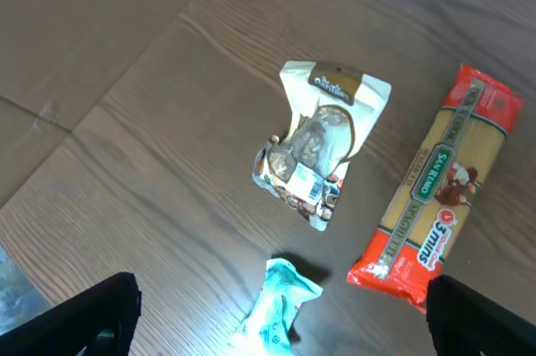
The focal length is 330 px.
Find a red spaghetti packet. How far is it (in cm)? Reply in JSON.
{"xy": [401, 263], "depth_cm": 37.9}
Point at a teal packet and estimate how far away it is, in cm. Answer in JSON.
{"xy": [258, 339], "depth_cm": 37.4}
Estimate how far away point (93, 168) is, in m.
0.499
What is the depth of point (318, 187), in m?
0.427
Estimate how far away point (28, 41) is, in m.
0.415
